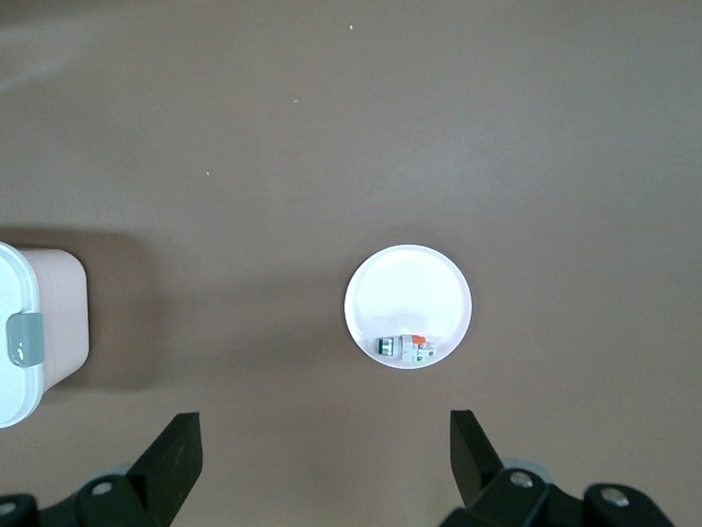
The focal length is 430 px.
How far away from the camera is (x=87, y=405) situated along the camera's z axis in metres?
0.685

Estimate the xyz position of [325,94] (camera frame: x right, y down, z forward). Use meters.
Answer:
(-0.041, -0.246, 0.612)

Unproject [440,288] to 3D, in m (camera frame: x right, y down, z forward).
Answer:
(0.128, 0.034, 0.626)

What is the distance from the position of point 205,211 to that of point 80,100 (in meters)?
0.250

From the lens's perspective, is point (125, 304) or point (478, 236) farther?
point (125, 304)

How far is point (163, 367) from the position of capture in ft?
2.202

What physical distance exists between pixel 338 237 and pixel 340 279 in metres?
0.063

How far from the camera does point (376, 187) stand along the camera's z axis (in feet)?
2.042

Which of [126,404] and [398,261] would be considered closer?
[398,261]

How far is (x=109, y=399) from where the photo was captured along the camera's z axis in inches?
26.85

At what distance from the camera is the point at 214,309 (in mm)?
656

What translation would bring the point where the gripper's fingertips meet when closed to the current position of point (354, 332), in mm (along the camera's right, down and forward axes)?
(13, 40, 469)

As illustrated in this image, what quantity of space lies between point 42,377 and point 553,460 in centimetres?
73.5

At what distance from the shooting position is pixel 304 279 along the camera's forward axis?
25.32 inches

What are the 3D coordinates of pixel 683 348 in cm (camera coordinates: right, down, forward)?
(49.0, 12.4, 62.3)

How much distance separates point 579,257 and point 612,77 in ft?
0.837

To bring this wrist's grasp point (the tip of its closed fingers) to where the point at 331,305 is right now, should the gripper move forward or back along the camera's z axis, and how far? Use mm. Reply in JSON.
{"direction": "forward", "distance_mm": 482}

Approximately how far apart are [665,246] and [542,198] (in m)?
0.192

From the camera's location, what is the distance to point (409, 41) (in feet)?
1.960

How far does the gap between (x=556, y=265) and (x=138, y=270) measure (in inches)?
24.92

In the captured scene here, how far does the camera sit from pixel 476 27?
1.938 feet

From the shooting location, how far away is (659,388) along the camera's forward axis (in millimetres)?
631

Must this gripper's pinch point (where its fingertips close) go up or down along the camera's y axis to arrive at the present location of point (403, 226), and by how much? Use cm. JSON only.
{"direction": "up", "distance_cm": 11.6}

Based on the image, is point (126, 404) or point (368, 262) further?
point (126, 404)

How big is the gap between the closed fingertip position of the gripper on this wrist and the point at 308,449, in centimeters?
56.3
